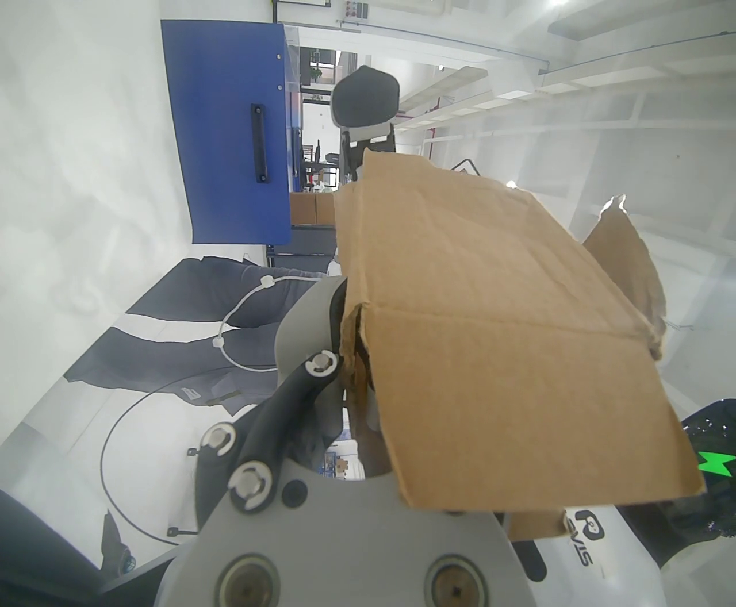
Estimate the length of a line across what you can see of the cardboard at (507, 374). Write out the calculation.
Physical span ≈ 14.2 cm
Opposite edges: (458, 173), (547, 536)
Span in the image = √((547 - 458)² + (536 - 173)²) = 374 px
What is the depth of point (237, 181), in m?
0.544
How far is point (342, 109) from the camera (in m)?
0.223
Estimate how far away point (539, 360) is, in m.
0.072
